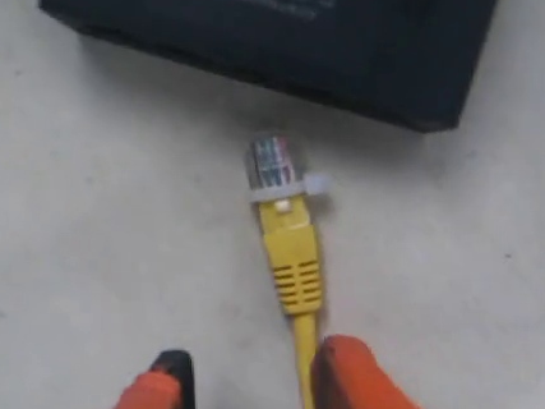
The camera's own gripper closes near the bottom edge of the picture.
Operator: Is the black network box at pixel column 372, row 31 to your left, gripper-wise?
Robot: no
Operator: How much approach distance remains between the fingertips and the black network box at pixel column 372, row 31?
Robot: roughly 15 millimetres
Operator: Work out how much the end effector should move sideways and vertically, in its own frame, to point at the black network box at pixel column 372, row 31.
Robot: 20 millimetres to the right and 67 millimetres up
